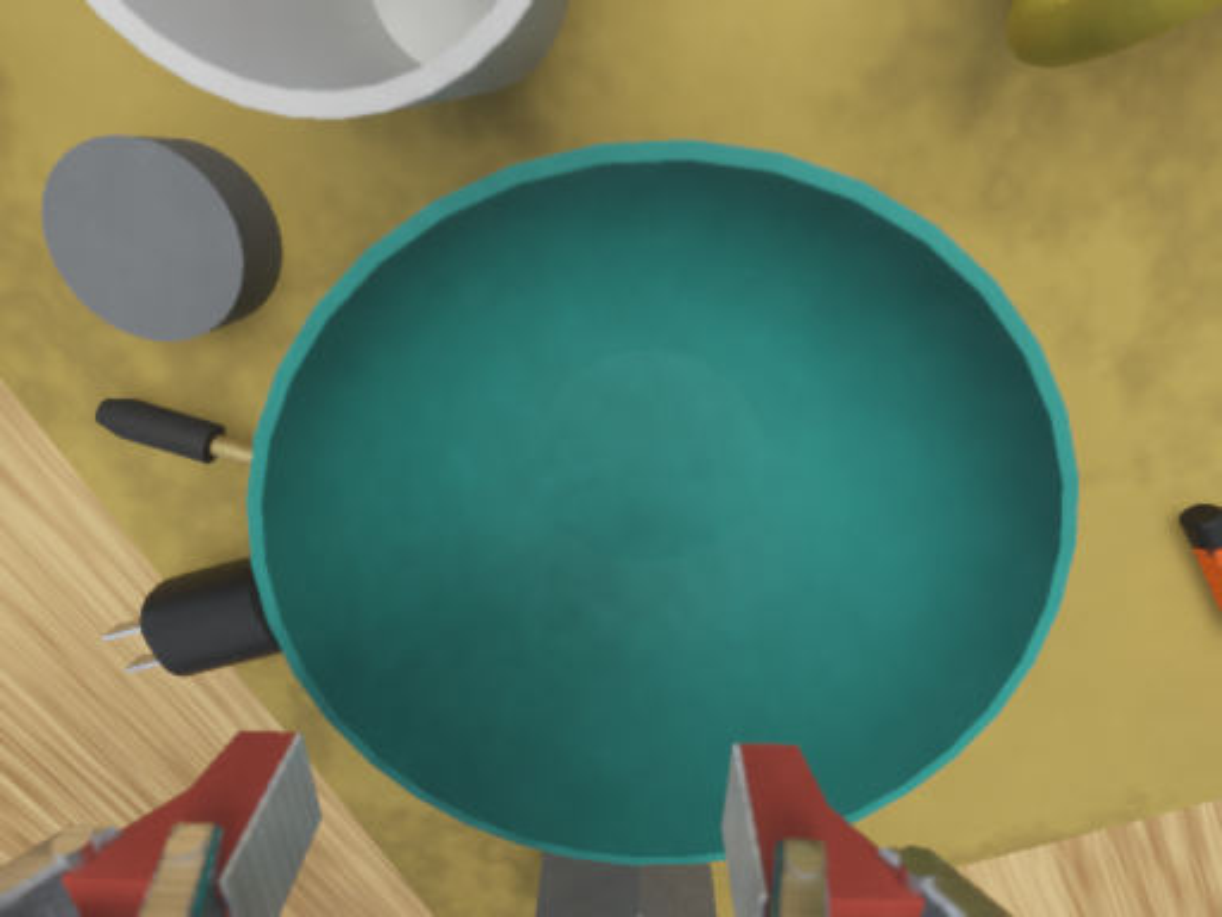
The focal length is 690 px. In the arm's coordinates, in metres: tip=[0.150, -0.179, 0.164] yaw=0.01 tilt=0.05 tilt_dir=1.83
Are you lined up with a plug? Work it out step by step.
Plug: at (204, 622)
Spot straight below the gripper: (569, 507)
Offset right in the image ≈ -0.105 m
Offset up in the image ≈ -0.029 m
Image right, in the arm's axes = (cos(yaw), sin(yaw)) = (cos(0.01), sin(0.01)) = (1.000, 0.010)
Image up, in the arm's axes = (-sin(yaw), cos(yaw)) = (-0.010, 1.000)
Move = offset right × image right + offset up × image up = -0.105 × (1.000, 0.010) + (-0.029) × (-0.010, 1.000) = (-0.105, -0.030) m
New position = tip + move = (0.150, -0.179) + (-0.105, -0.030) = (0.045, -0.209) m
Length of the move = √((-0.105)² + (-0.030)²) = 0.109 m
Lined up (within 0.02 m)? 0.109 ≥ 0.02, so no
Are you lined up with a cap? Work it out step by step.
Cap: at (161, 235)
Spot straight below the gripper: (569, 507)
Offset right in the image ≈ -0.096 m
Offset up in the image ≈ 0.078 m
Image right, in the arm's axes = (cos(yaw), sin(yaw)) = (cos(0.01), sin(0.01)) = (1.000, 0.010)
Image up, in the arm's axes = (-sin(yaw), cos(yaw)) = (-0.010, 1.000)
Move = offset right × image right + offset up × image up = -0.096 × (1.000, 0.010) + 0.078 × (-0.010, 1.000) = (-0.097, 0.077) m
New position = tip + move = (0.150, -0.179) + (-0.097, 0.077) = (0.053, -0.102) m
Length of the move = √((-0.097)² + 0.077²) = 0.124 m
Lined up (within 0.02 m)? 0.124 ≥ 0.02, so no
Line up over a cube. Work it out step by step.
Cube: at (624, 889)
Spot straight below the gripper: (569, 507)
Offset right in the image ≈ 0.020 m
Offset up in the image ≈ -0.127 m
Image right, in the arm's axes = (cos(yaw), sin(yaw)) = (cos(0.01), sin(0.01)) = (1.000, 0.010)
Image up, in the arm's axes = (-sin(yaw), cos(yaw)) = (-0.010, 1.000)
Move = offset right × image right + offset up × image up = 0.020 × (1.000, 0.010) + (-0.127) × (-0.010, 1.000) = (0.021, -0.127) m
New position = tip + move = (0.150, -0.179) + (0.021, -0.127) = (0.171, -0.306) m
Length of the move = √(0.021² + (-0.127)²) = 0.129 m
Lined up already (within 0.02 m)? 0.129 ≥ 0.02, so no
